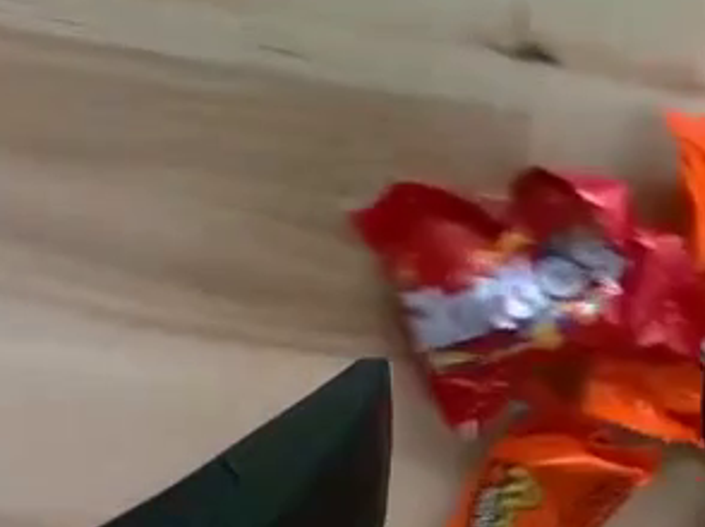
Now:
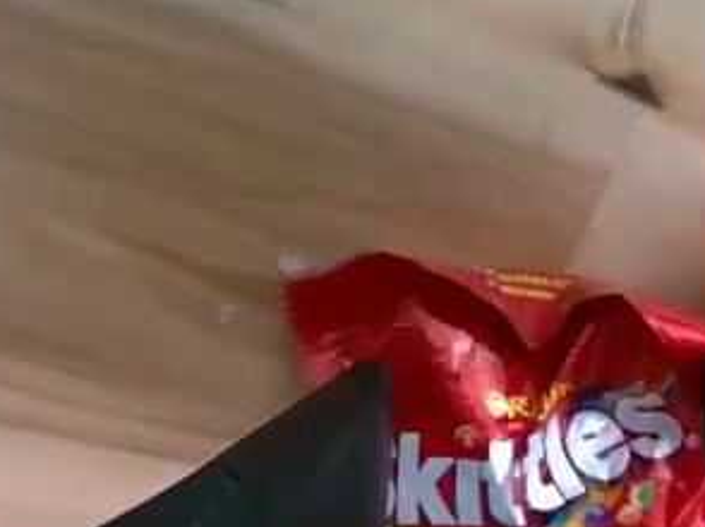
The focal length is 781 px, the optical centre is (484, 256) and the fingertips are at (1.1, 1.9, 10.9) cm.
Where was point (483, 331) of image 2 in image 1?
[469, 222]
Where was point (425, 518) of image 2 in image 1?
[452, 339]
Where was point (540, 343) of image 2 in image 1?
[507, 220]
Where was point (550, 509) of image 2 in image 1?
[526, 316]
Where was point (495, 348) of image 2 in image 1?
[478, 230]
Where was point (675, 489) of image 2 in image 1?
[626, 301]
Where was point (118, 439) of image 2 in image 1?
[268, 339]
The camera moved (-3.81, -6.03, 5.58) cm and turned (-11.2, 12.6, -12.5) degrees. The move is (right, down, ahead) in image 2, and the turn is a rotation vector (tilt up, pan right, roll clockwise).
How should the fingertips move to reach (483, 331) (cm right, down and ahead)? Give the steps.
In image 1: (469, 222)
Lens distortion: small
Without the rotation = (469, 222) rotated by (11.2, -12.6, 12.5) degrees = (317, 41)
Shift in y = 41 − 331 = -290 px
Pixels from centre = 41 − 256 = -215 px
Depth = (focal length × move down − pixels from centre × move ahead) / shift = (781 × (-6.03) − (-215) × 5.58) / (-290) = (-4709.43 − (-1199.7)) / (-290) = -3509.73 / (-290) = 12.1 cm
Right of the camera = (x − centre x) × depth / focal length = (483 − 484) × 12.1 / 781 = 0.0 cm
Down from the camera = (y − centre y) × depth / focal length = (331 − 256) × 12.1 / 781 = 1.2 cm
From the fingertips = (right, down, depth) − fingertips = (0.0, 1.2, 12.1) − (1.1, 1.9, 10.9) = (-1.1, -0.7, 1.2) cm
If I closed now, would that point be between the fingertips? maybe
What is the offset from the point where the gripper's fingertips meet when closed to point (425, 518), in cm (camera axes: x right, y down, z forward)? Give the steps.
In image 1: (452, 339)
Lens distortion: small
Without the rotation = (452, 339) rotated by (11.2, -12.6, 12.5) degrees = (275, 158)
Shift in y = 158 − 518 = -360 px
Pixels from centre = 158 − 256 = -98 px
Depth = (focal length × move down − pixels from centre × move ahead) / shift = (781 × (-6.03) − (-98) × 5.58) / (-360) = (-4709.43 − (-546.84)) / (-360) = -4162.59 / (-360) = 11.6 cm
Right of the camera = (x − centre x) × depth / focal length = (425 − 484) × 11.6 / 781 = -0.9 cm
Down from the camera = (y − centre y) × depth / focal length = (518 − 256) × 11.6 / 781 = 3.9 cm
From the fingertips = (right, down, depth) − fingertips = (-0.9, 3.9, 11.6) − (1.1, 1.9, 10.9) = (-2.0, 2.0, 0.7) cm
If I closed now, would that point be between the fingertips? no
